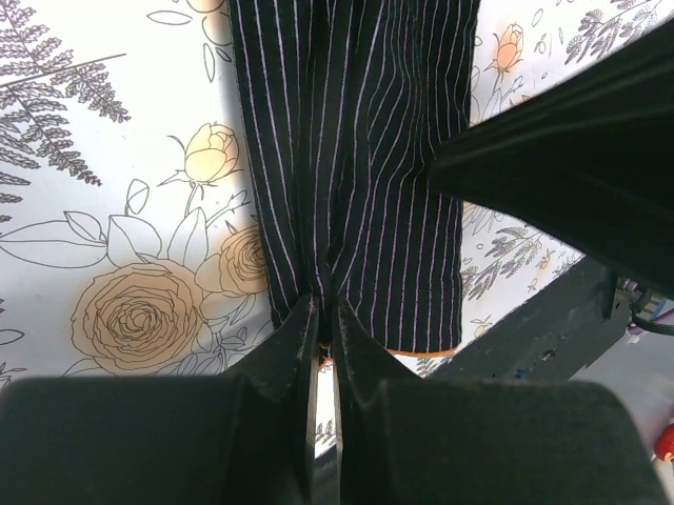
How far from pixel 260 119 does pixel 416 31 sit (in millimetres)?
68

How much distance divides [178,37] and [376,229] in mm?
88

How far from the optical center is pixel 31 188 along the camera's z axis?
105 millimetres

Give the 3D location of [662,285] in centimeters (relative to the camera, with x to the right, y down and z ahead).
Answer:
(8.9, 0.8, 10.8)

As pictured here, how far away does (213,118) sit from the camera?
0.12m

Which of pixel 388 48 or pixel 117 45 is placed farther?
pixel 388 48

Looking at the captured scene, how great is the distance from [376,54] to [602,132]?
0.07 meters

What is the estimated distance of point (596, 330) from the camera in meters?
0.35

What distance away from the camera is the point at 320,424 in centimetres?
19.6

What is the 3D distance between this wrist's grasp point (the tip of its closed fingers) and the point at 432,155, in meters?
0.07

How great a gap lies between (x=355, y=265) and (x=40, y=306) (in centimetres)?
9.9

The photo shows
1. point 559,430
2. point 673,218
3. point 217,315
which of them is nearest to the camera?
point 559,430

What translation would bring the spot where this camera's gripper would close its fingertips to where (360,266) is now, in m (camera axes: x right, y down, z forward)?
(0.013, -0.014, 0.005)

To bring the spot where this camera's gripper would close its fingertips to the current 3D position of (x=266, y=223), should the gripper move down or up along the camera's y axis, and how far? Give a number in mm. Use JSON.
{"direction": "up", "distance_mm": 29}

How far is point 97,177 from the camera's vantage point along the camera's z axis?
11.2cm

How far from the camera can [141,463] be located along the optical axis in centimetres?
3.0

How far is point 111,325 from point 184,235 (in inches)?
1.42

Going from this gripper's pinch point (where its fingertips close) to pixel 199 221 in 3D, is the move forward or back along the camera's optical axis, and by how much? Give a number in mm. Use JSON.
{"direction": "back", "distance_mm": 18}

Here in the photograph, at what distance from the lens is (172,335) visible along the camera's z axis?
0.458 feet

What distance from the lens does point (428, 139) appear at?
158 millimetres

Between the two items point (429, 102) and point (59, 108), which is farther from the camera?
point (429, 102)

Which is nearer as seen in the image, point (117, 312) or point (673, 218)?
point (673, 218)

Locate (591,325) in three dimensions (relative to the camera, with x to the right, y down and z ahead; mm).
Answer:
(217, 57, 338)

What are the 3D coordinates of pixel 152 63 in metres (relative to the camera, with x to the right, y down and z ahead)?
(-0.047, -0.052, 0.110)

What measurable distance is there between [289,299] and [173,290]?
0.04 m

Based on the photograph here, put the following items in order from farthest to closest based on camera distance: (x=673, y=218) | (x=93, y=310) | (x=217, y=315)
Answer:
(x=217, y=315) → (x=93, y=310) → (x=673, y=218)

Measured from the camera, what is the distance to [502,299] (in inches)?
9.77
